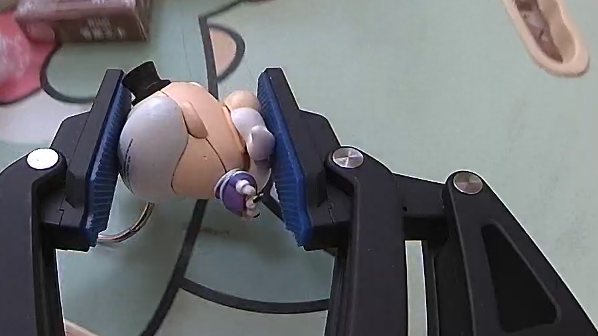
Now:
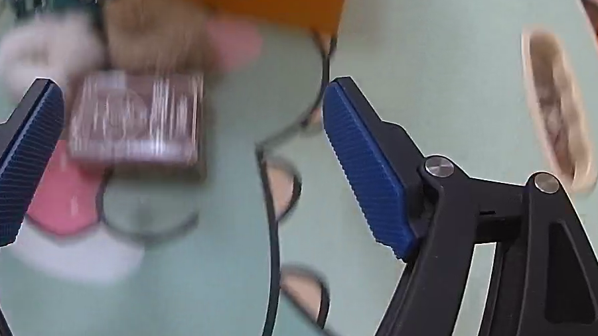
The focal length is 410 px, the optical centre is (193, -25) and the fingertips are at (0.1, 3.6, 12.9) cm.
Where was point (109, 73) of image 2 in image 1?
out of view
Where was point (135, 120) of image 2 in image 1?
out of view
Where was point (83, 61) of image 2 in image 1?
out of view
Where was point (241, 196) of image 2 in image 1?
[183, 56]
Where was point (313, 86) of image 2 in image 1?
out of view
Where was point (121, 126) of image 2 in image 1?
out of view
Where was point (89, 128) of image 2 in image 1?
out of view
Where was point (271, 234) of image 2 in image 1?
[210, 89]
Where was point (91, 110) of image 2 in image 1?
out of view
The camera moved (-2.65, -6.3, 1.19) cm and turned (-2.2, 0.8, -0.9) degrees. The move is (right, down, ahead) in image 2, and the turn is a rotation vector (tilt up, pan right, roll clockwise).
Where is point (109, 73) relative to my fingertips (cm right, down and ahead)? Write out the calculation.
In image 1: out of view, so can't triangulate
Estimated depth ≈ 17.7 cm
Right of the camera ≈ -3.7 cm
Down from the camera ≈ 4.4 cm
Offset = (right, down, depth) - fingertips = (-3.7, 4.4, 17.7) - (0.1, 3.6, 12.9) = (-3.8, 0.8, 4.8) cm
Between the fingers? no
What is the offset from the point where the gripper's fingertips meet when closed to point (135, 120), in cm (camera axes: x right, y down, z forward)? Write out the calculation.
In image 1: out of view, so can't triangulate
Estimated depth ≈ 15.8 cm
Right of the camera ≈ -2.3 cm
Down from the camera ≈ 5.9 cm
Offset = (right, down, depth) - fingertips = (-2.3, 5.9, 15.8) - (0.1, 3.6, 12.9) = (-2.4, 2.3, 2.9) cm
Between the fingers? no
